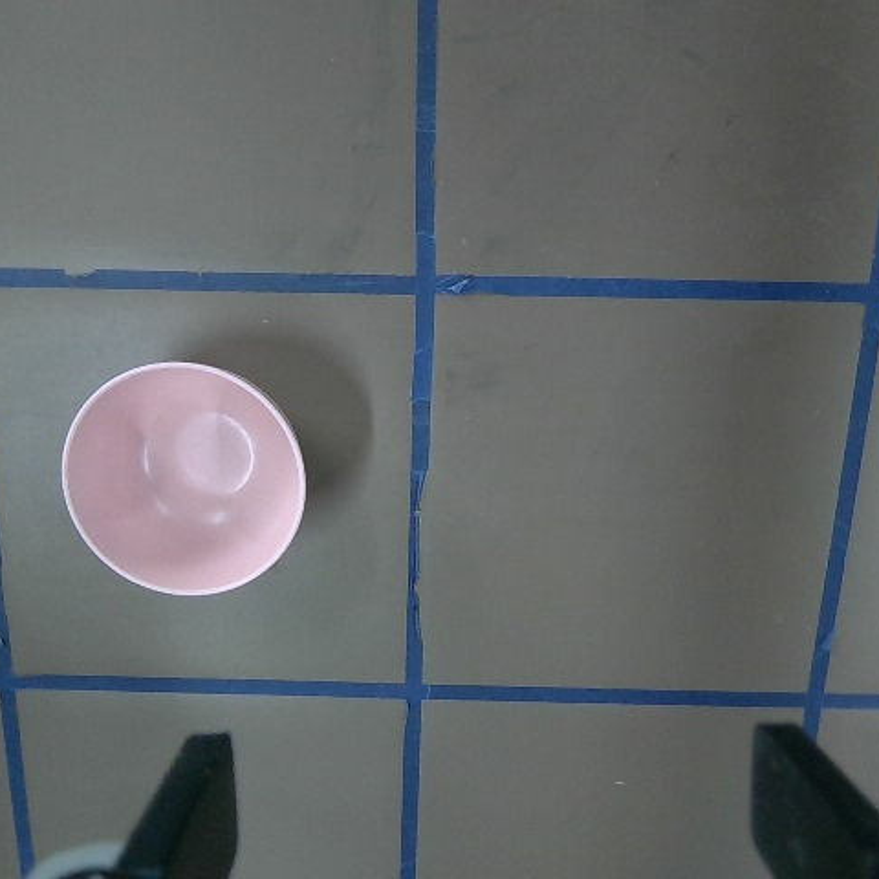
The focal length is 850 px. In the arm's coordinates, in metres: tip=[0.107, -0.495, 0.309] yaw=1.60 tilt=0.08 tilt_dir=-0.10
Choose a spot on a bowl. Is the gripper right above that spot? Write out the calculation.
Bowl: at (184, 462)
Where the gripper would land: (456, 445)
Gap right in the picture ≈ -0.148 m
Gap up in the picture ≈ -0.006 m
Picture right, in the arm's axes = (cos(yaw), sin(yaw)) = (cos(1.60), sin(1.60)) = (-0.029, 1.000)
Picture up, in the arm's axes = (-sin(yaw), cos(yaw)) = (-1.000, -0.029)
Move = gap right × picture right + gap up × picture up = -0.148 × (-0.029, 1.000) + (-0.006) × (-1.000, -0.029) = (0.010, -0.148) m
Target = tip + move = (0.107, -0.495) + (0.010, -0.148) = (0.117, -0.643) m
Distance to move = √(0.010² + (-0.148)²) = 0.148 m
Lined up (within 0.02 m)? 0.148 ≥ 0.02, so no
